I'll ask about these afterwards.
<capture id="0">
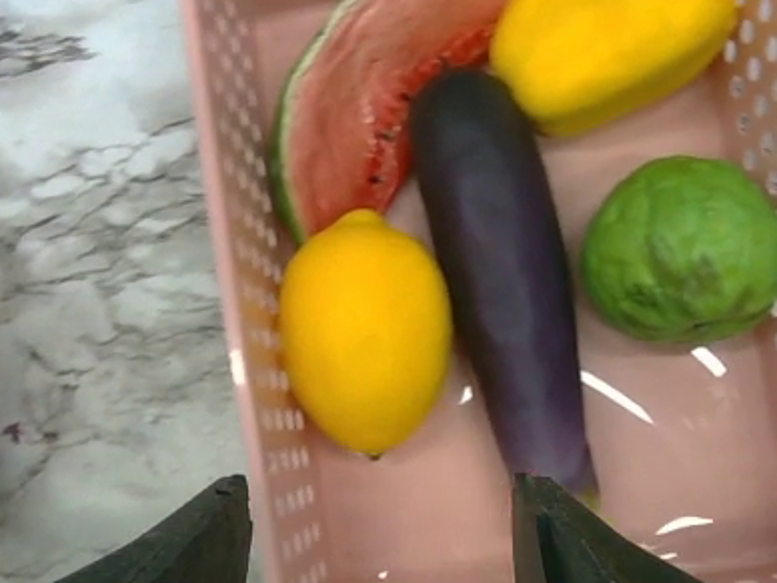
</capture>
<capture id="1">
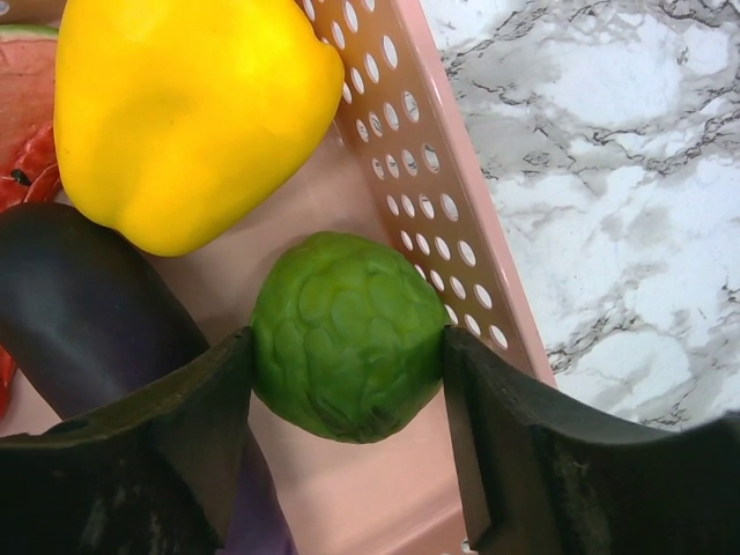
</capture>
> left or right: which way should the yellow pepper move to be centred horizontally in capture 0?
Left.
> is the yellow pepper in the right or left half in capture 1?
Left.
